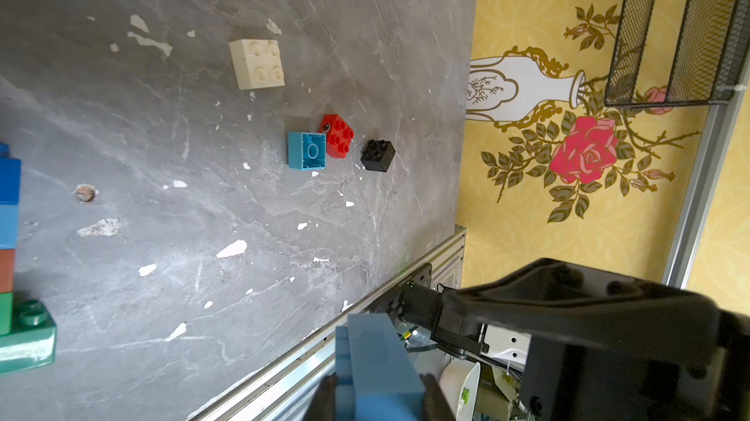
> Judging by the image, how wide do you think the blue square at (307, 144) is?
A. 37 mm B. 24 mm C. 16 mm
A
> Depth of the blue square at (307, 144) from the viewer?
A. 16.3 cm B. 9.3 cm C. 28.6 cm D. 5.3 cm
C
